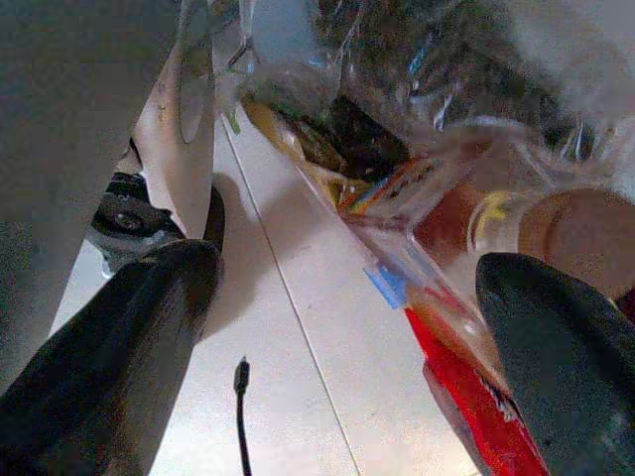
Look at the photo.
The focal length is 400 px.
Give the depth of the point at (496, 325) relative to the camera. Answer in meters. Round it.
The camera is 0.10 m from the point at (496, 325).

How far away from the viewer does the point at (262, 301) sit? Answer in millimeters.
The camera is 526 mm from the point at (262, 301).

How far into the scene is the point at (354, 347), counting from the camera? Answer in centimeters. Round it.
Estimated at 53 cm.

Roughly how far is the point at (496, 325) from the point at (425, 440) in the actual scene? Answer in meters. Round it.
About 0.53 m apart.

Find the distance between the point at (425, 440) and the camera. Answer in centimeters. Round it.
Approximately 55 cm.

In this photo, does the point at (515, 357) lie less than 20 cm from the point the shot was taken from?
Yes

